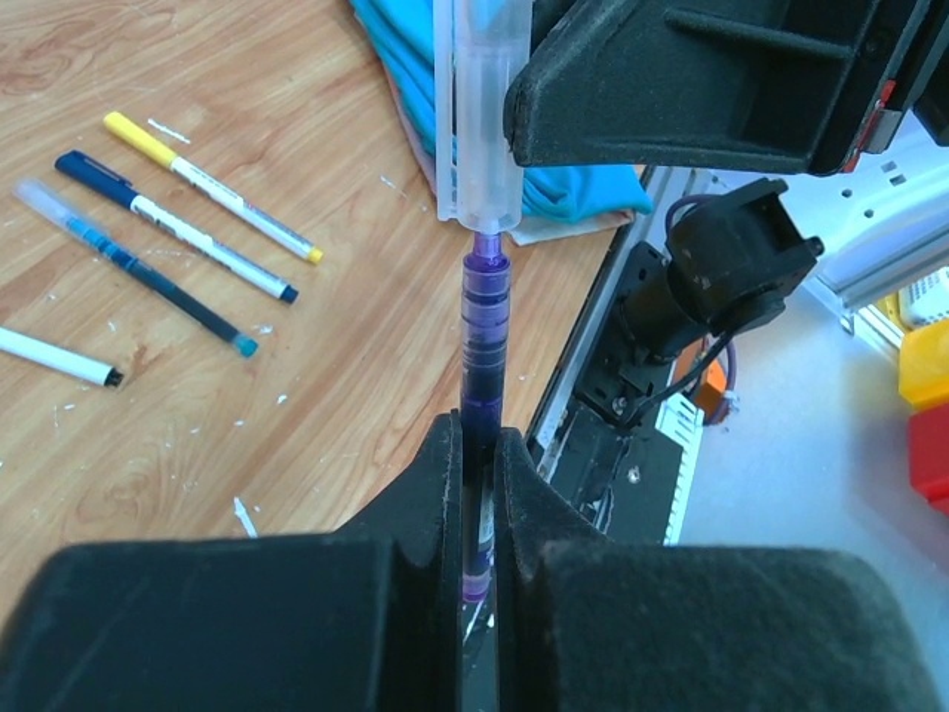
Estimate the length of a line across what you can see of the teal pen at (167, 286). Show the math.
Actual size ≈ 14.0 cm
Endpoints: (20, 183), (255, 348)
Size in pixels = sqrt((255 - 20)^2 + (348 - 183)^2) = 287 px
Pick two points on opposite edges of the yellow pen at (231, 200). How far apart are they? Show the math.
Actual size ≈ 14.3 cm
Endpoints: (106, 116), (319, 260)
Size in pixels = sqrt((319 - 106)^2 + (260 - 116)^2) = 257 px
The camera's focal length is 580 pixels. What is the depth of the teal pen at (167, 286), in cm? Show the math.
Depth = focal length * actual size / size in pixels = 580 * 14.0 / 287 = 28.3 cm
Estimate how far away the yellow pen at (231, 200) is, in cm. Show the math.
Depth = focal length * actual size / size in pixels = 580 * 14.3 / 257 = 32.3 cm
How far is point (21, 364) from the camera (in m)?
0.264
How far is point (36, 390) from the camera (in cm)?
26.2
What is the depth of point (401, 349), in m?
0.368
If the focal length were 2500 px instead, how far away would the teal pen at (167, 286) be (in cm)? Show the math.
Depth = focal length * actual size / size in pixels = 2500 * 14.0 / 287 = 122.0 cm
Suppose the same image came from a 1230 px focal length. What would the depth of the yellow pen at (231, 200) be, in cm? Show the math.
Depth = focal length * actual size / size in pixels = 1230 * 14.3 / 257 = 68.4 cm
